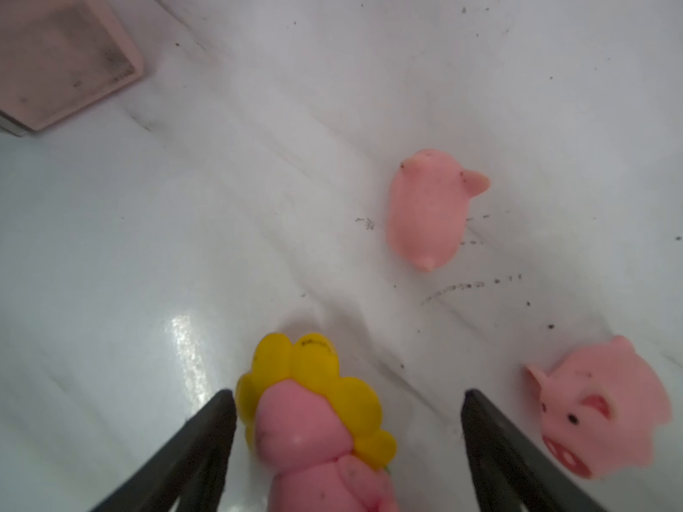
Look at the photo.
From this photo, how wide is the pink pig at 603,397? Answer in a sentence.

Measured across, the pink pig at 603,397 comes to 45mm.

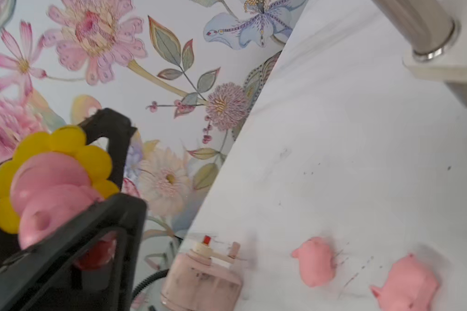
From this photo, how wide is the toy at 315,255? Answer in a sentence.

Measured across, the toy at 315,255 comes to 35mm.

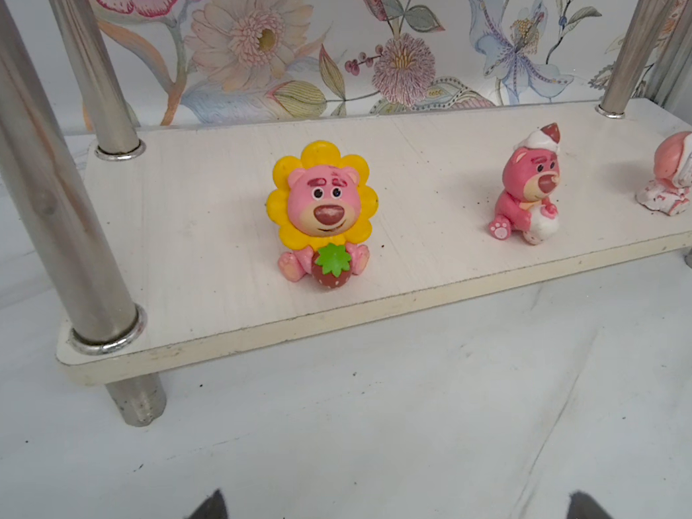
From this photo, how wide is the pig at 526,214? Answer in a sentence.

Measured across, the pig at 526,214 comes to 33mm.

